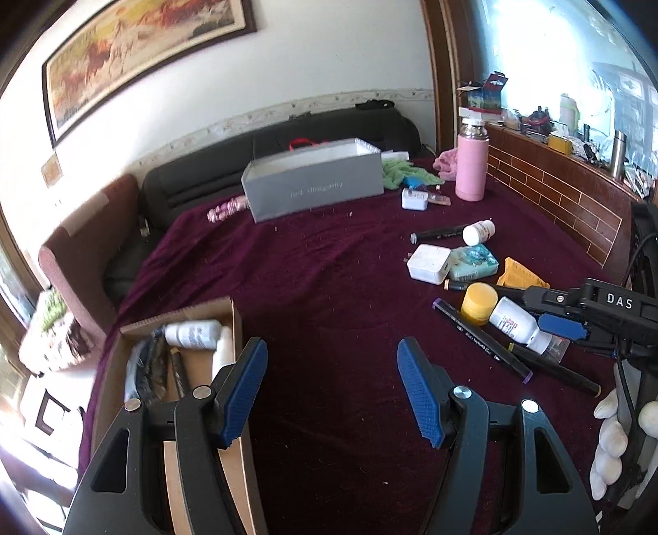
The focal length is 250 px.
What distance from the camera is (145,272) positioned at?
0.42 meters

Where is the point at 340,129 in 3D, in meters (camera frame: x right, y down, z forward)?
(0.060, -0.874, 1.307)

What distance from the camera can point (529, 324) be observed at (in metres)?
0.20

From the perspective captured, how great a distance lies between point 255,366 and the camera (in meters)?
0.10

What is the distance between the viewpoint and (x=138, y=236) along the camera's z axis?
1172mm

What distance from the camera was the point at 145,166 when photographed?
1.30 metres

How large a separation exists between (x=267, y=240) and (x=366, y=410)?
0.33 meters

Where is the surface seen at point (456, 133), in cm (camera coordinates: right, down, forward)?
(81.3, -93.1, 127.9)

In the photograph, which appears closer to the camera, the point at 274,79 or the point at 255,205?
the point at 255,205

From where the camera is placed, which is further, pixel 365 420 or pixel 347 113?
pixel 347 113

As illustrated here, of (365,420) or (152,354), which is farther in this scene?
(152,354)

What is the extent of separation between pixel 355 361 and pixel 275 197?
35.8 centimetres

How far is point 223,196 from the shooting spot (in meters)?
1.29

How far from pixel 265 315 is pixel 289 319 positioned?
3.4cm

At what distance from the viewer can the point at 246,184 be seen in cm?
44.4

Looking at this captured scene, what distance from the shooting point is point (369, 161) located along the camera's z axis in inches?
17.98

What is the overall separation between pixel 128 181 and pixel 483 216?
1.94 m

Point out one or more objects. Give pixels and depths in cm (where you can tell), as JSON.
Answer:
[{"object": "black sofa", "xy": [230, 165], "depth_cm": 128.2}, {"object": "framed painting", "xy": [136, 58]}, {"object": "cardboard box", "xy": [237, 325], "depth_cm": 26.8}, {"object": "dark purple cloth", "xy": [321, 288], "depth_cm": 32.9}]
